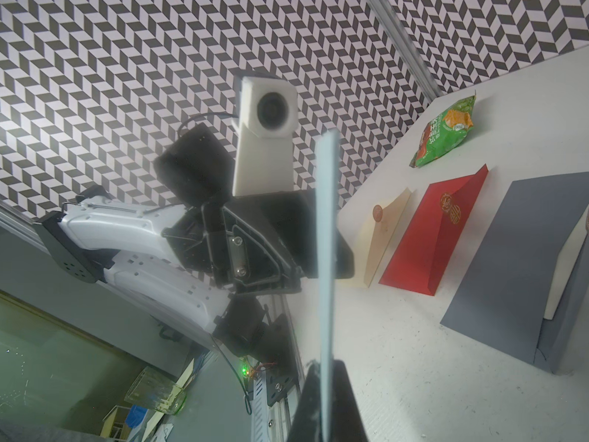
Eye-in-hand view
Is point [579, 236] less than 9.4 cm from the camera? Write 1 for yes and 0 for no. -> 0
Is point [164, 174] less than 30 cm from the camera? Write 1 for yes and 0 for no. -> 1
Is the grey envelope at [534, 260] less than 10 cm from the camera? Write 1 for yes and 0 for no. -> 0
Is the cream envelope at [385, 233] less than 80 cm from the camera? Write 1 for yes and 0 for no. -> 1
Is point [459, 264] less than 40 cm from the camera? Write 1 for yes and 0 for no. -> 1
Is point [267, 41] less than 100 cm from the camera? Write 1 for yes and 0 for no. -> 1
